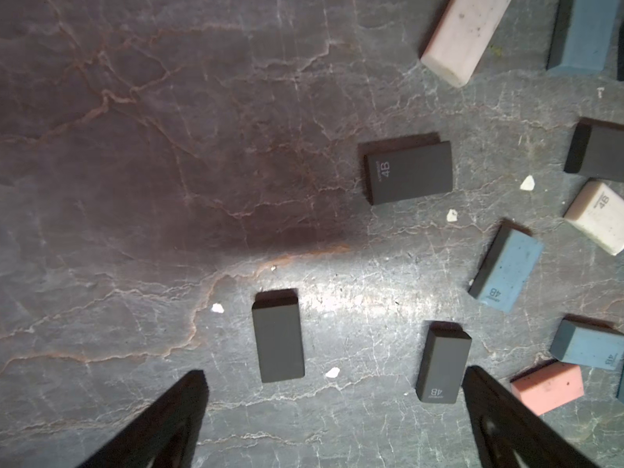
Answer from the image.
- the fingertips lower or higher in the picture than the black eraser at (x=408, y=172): lower
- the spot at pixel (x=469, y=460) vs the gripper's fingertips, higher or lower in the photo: lower
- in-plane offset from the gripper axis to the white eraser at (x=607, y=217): right 16.0 cm, then up 2.6 cm
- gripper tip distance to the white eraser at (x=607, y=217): 18.0 cm
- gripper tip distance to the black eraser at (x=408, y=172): 9.7 cm
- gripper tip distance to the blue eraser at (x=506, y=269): 12.0 cm
